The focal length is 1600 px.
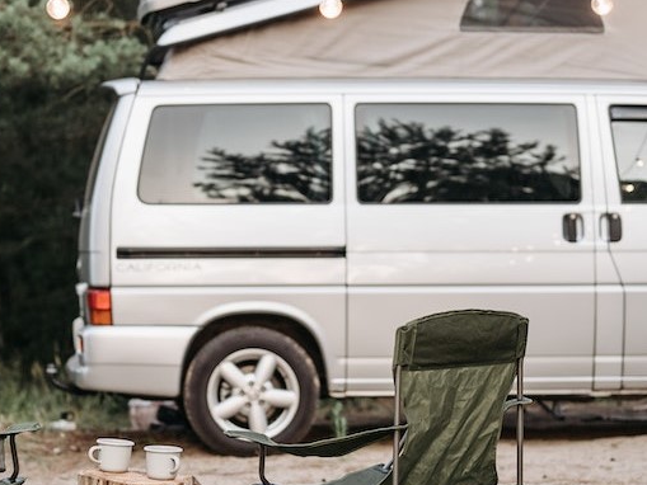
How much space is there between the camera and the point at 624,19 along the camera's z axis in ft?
29.2

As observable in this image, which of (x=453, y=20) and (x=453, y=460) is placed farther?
(x=453, y=20)

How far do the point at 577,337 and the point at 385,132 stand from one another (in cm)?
149

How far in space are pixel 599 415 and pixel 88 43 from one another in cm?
474

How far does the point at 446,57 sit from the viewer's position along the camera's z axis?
8.80 meters

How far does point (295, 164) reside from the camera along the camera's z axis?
334 inches

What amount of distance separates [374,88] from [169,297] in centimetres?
157

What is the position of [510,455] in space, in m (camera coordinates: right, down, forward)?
(1.05, 1.19, 9.03)

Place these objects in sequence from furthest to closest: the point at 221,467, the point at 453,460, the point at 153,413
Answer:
the point at 153,413 → the point at 221,467 → the point at 453,460

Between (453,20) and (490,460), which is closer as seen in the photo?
(490,460)

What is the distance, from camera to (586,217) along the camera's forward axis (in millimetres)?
8541

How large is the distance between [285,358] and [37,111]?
6.08 metres

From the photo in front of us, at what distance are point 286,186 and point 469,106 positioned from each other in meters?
1.08

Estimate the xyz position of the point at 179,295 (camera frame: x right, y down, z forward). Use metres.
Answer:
(-0.75, 0.28, 8.35)

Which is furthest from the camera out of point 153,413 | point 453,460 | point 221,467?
point 153,413

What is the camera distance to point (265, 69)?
8.69m

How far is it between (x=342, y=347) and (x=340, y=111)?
1.26 metres

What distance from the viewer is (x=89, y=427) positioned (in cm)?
991

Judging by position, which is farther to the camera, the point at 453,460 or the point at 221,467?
the point at 221,467

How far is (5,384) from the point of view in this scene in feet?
38.8

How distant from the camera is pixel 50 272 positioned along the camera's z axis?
16.5 metres

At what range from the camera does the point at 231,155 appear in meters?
8.46

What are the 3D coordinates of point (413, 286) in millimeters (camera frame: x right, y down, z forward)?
(474, 231, 8452)
